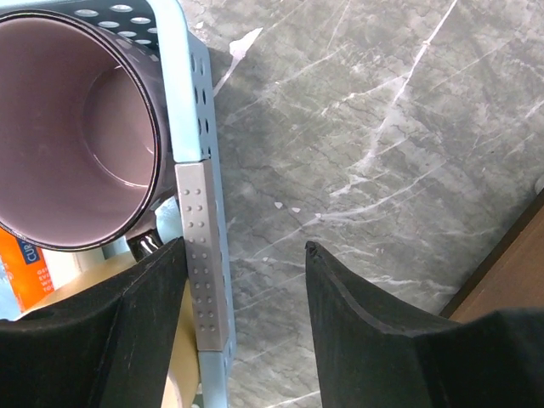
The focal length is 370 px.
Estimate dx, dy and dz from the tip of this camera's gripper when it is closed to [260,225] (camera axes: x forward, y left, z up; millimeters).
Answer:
(76, -4, 5)

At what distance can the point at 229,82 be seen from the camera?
20.8cm

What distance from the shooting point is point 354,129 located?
8.10 inches

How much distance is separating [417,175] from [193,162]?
5.20 inches

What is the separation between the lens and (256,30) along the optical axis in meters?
0.20

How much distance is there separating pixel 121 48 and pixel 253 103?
91mm

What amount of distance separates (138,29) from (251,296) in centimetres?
16.3

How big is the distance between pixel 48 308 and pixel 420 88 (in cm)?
19.3

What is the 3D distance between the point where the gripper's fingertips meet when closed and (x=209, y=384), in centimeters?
6.2

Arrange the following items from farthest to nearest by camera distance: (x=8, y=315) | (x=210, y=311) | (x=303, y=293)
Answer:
(x=8, y=315), (x=303, y=293), (x=210, y=311)

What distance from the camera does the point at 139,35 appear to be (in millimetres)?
163

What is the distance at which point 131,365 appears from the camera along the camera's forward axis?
0.275 ft

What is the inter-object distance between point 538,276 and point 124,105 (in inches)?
9.39

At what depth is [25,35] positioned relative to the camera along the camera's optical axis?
0.13 metres

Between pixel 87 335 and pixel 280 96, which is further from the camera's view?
pixel 280 96

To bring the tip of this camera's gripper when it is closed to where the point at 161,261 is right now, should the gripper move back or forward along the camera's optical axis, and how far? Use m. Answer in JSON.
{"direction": "back", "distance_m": 0.034}

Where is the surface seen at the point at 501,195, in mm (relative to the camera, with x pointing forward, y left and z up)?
(204, -125, 4)

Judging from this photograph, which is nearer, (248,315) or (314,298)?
(314,298)

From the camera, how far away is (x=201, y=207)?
0.14 meters

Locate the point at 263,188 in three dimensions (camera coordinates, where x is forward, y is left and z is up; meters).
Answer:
(0.220, 0.006, 0.009)

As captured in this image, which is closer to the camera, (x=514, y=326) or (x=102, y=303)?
(x=514, y=326)

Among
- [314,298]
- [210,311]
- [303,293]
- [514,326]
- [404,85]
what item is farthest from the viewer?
[303,293]

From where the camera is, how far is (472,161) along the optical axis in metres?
0.20

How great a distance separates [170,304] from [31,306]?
160mm

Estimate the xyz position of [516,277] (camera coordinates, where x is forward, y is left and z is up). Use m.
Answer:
(0.187, -0.122, -0.037)

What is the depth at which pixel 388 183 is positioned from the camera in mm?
210

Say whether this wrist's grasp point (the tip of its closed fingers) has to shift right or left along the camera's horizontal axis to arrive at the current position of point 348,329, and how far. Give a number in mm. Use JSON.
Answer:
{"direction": "right", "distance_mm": 27}
